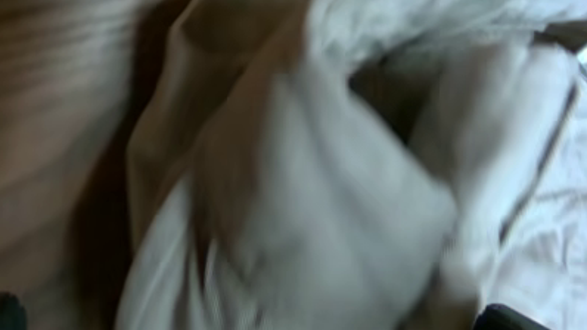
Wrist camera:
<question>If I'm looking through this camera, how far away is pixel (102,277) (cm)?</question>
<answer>13.6</answer>
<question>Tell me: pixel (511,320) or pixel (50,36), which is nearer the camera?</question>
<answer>pixel (511,320)</answer>
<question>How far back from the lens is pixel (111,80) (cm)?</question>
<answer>12.1</answer>
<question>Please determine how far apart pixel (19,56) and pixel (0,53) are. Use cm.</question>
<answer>0.4</answer>
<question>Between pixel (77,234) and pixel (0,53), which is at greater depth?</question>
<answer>pixel (77,234)</answer>
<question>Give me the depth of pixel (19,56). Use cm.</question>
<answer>10.9</answer>
